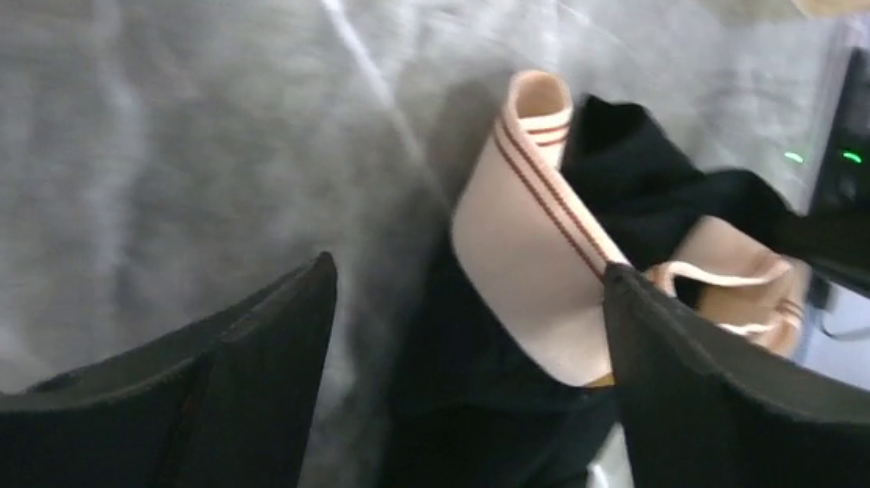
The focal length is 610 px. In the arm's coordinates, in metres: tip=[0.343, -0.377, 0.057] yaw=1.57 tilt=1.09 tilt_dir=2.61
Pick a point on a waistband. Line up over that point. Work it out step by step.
Waistband: pixel (532, 244)
Going straight down, the gripper lands at: (374, 259)
Gap right in the image ≈ 0.018 m
Gap up in the image ≈ 0.006 m
Image right, in the arm's axes = (cos(yaw), sin(yaw)) = (cos(1.57), sin(1.57)) = (0.001, 1.000)
Image up, in the arm's axes = (-sin(yaw), cos(yaw)) = (-1.000, 0.001)
Move = gap right × image right + gap up × image up = 0.018 × (0.001, 1.000) + 0.006 × (-1.000, 0.001) = (-0.006, 0.018) m
Goal = tip + move = (0.343, -0.377) + (-0.006, 0.018) = (0.337, -0.359) m
Length of the move = √((-0.006)² + 0.018²) = 0.019 m
Lined up to begin with (within 0.02 m)? 0.019 < 0.02, so yes
